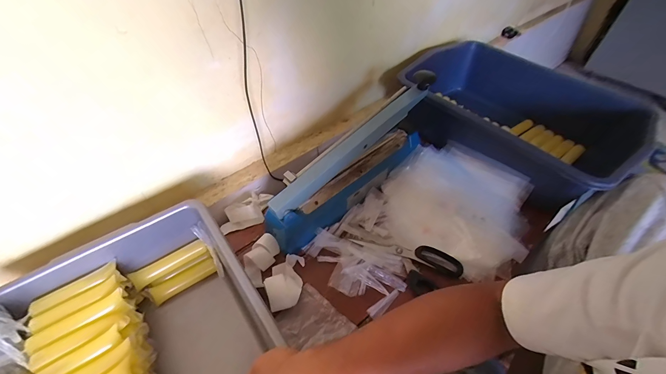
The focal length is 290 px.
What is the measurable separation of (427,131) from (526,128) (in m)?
0.313

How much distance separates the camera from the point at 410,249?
1.835 feet

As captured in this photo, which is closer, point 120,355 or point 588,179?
point 120,355

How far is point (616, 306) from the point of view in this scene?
0.245 meters

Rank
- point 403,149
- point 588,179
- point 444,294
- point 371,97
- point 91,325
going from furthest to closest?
point 371,97, point 403,149, point 588,179, point 91,325, point 444,294

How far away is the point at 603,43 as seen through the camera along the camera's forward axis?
5.501 feet

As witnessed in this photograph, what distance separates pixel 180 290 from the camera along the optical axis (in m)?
0.488

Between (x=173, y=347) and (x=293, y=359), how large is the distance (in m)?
0.285

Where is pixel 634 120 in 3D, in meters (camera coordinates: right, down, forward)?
(0.689, -0.151, 0.671)

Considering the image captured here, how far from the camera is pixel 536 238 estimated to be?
0.633 m

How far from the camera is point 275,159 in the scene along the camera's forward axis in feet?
2.165

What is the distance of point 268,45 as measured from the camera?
0.511m

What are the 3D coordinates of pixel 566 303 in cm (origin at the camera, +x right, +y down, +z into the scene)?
(22.0, 11.0, 27.5)

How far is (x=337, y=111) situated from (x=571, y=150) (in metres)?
0.610

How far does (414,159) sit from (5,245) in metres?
0.714

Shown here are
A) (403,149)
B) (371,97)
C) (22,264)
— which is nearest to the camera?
(22,264)

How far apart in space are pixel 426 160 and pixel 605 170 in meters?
0.497

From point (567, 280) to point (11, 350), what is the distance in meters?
0.628

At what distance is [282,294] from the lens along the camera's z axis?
0.464m

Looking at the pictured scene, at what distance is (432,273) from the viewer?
1.728 feet

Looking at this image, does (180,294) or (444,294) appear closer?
(444,294)

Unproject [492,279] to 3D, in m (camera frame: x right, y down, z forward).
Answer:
(0.288, 0.167, 0.530)

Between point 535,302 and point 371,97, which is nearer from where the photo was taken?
point 535,302
